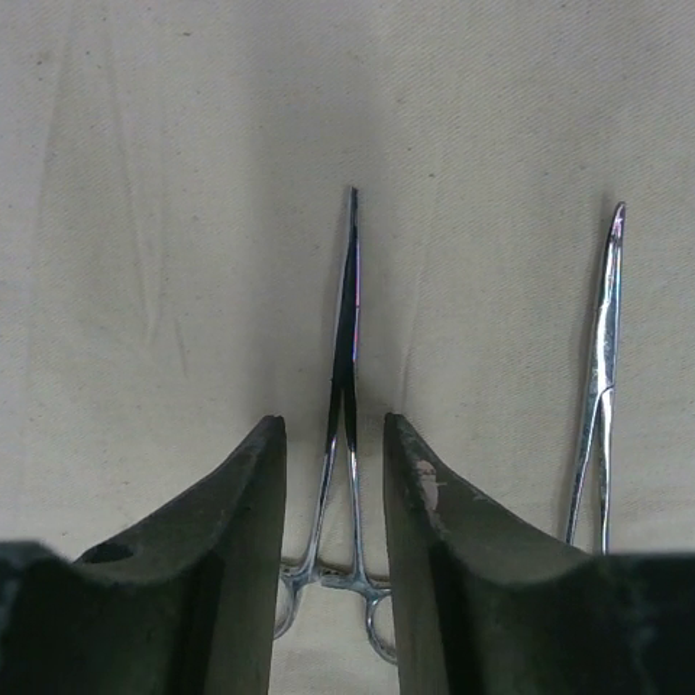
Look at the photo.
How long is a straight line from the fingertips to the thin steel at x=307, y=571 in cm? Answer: about 4.5cm
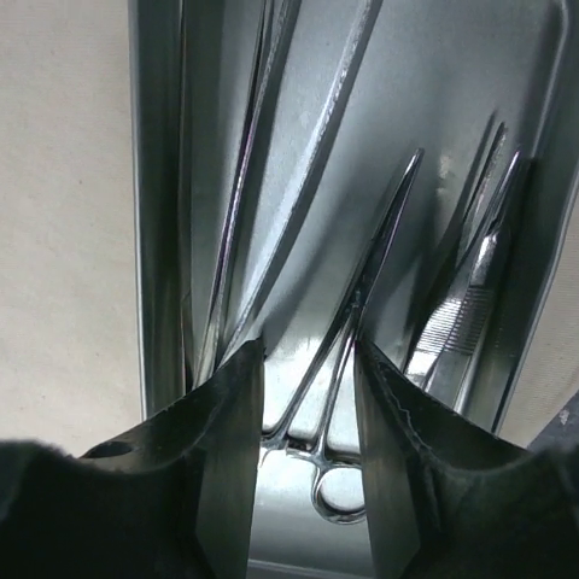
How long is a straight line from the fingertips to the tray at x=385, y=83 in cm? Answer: about 7.3cm
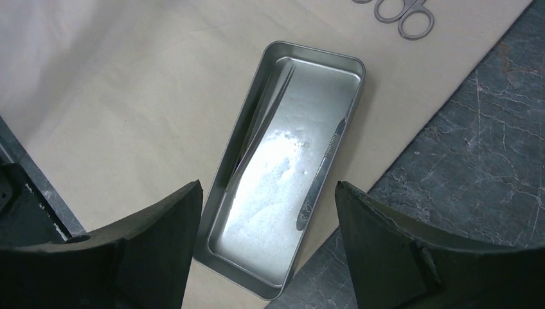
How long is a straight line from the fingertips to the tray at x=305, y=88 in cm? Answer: about 13.3cm
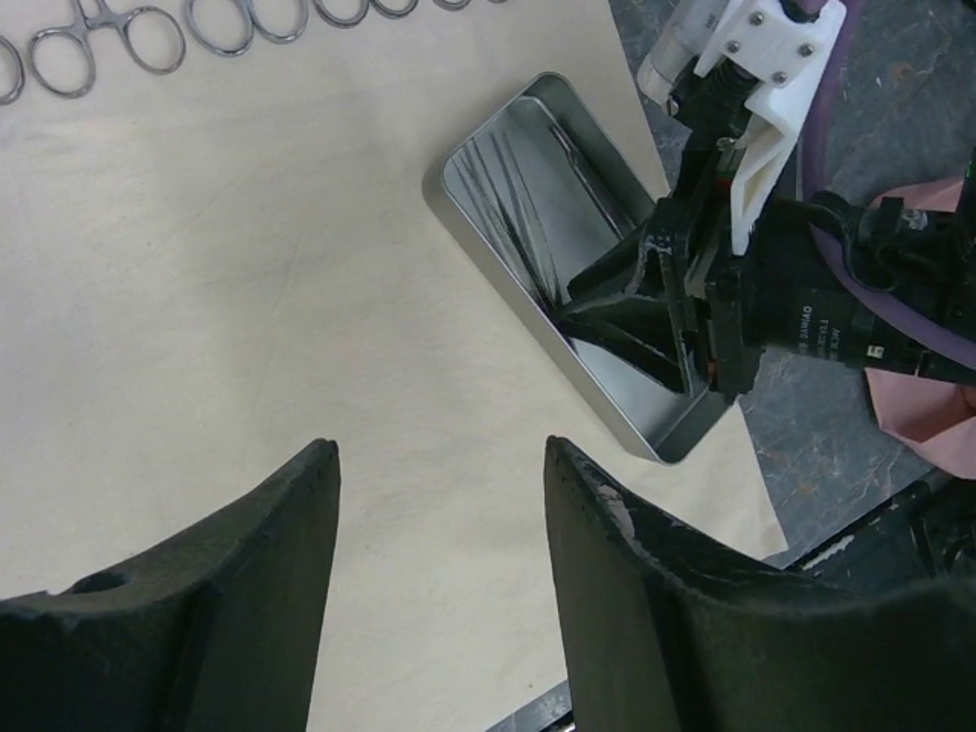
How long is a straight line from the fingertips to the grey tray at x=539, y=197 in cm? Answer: about 23.1cm
